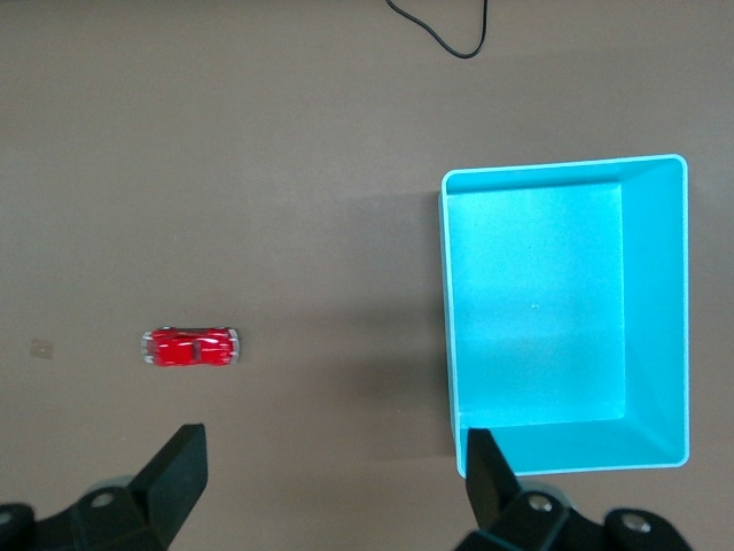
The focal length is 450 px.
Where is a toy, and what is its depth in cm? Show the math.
Location: (190, 347)
Edges: (141, 347), (239, 347)
Size in the image = 239 - 141 = 98 px
Physical size ≈ 12.4 cm
Distance from the camera = focal length × physical size / size in the image = 450 × 12.4 / 98 = 56.9 cm
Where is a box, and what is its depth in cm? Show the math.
Location: (677, 310)
Edges: (562, 164), (578, 471)
Size in the image = √((578 - 562)² + (471 - 164)²) = 307 px
Physical size ≈ 31.7 cm
Distance from the camera = focal length × physical size / size in the image = 450 × 31.7 / 307 = 46.5 cm
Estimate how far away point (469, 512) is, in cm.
56.8
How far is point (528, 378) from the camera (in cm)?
55.0
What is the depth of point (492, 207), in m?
0.533
